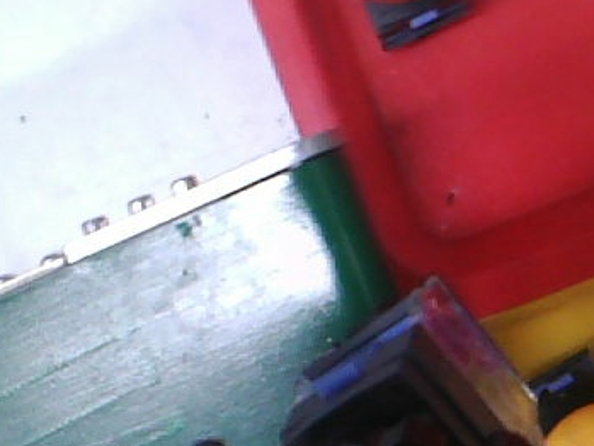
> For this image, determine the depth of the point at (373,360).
129 millimetres
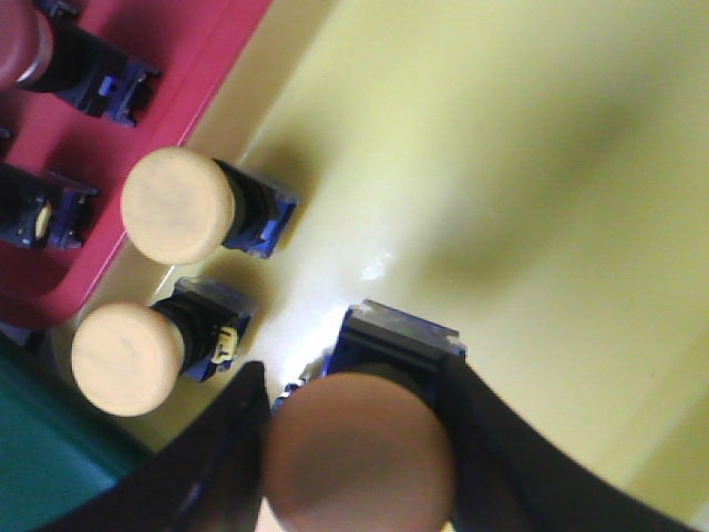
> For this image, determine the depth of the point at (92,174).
266 millimetres
